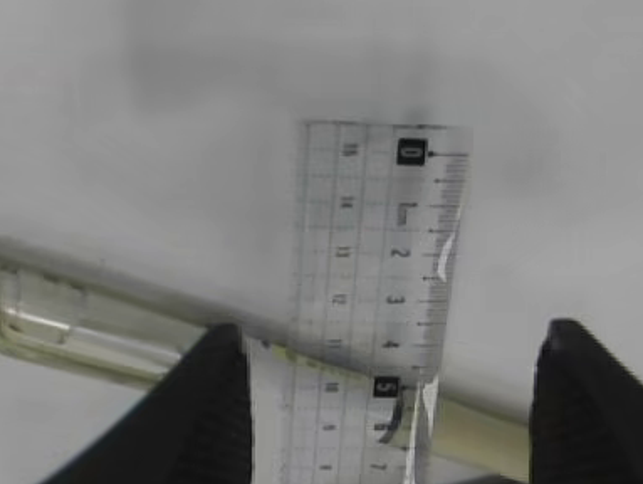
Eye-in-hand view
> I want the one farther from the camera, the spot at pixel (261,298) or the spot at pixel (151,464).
the spot at pixel (261,298)
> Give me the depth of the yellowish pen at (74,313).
15.9 centimeters
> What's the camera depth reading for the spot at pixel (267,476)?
18.9 centimeters
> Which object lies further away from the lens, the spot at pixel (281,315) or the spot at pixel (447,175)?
the spot at pixel (281,315)
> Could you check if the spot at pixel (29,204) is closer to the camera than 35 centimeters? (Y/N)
Y
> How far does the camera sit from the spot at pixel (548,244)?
16.2 centimeters
